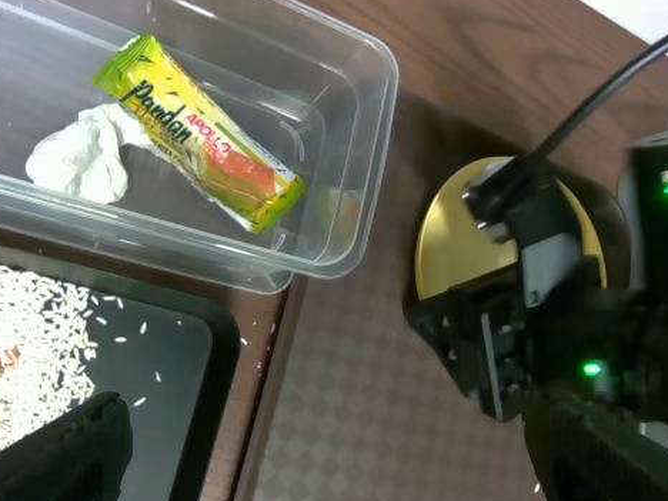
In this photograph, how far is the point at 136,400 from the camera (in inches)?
10.64

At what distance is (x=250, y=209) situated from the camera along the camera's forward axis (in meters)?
0.297

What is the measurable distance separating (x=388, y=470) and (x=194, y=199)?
227mm

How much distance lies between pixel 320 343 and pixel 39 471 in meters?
0.256

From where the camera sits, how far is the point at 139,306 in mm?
279

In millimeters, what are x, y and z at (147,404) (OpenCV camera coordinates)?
(-111, 92, 272)

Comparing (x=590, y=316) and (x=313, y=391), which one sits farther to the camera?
(x=313, y=391)

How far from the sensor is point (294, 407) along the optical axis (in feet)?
0.998

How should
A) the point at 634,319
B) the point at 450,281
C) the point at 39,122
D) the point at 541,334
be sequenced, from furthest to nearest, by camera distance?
the point at 450,281 → the point at 39,122 → the point at 541,334 → the point at 634,319

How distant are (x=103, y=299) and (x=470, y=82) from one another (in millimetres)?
339

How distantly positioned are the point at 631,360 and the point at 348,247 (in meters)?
0.130

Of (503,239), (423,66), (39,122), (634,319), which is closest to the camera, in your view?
(634,319)

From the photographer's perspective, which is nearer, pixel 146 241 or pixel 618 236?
pixel 146 241

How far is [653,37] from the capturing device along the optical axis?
50.8cm

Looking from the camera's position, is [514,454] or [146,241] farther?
[514,454]

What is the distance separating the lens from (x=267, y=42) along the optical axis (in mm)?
260

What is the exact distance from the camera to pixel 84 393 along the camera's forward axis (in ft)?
0.854

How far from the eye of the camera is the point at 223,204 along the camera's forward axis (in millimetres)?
287

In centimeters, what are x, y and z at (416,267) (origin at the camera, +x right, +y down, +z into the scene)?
(6.1, 1.3, 34.7)

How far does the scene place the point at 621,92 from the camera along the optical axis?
48.3 centimetres

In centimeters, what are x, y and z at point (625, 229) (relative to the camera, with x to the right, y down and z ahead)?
(27.1, -2.0, 43.3)

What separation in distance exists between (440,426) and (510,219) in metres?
0.179

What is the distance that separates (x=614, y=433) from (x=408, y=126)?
1.073 feet
